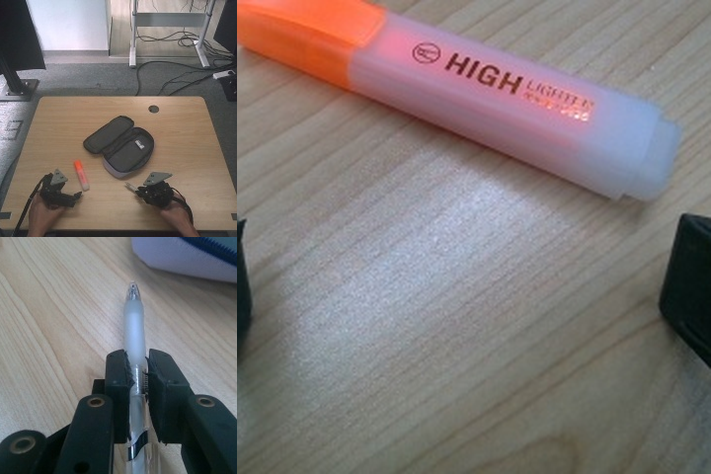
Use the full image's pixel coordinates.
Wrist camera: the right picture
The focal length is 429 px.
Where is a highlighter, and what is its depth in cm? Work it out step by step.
Pixel: (455, 87)
Edge pixels: (435, 124), (466, 40)
Span in pixels = sqrt((466 - 435)**2 + (124 - 40)**2) = 90 px
Actual span ~ 2.2 cm
Depth = focal length * actual span / span in pixels = 429 * 2.2 / 90 = 10.5 cm
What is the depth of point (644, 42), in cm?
12.8
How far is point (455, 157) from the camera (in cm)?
11.1
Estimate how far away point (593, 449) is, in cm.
8.5
